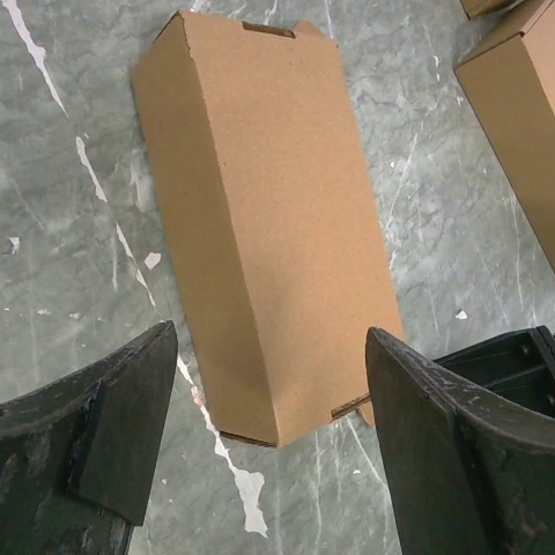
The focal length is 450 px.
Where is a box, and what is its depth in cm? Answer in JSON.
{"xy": [251, 130], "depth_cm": 19.1}
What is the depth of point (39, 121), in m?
0.192
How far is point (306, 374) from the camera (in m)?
0.192
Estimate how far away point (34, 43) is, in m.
0.195
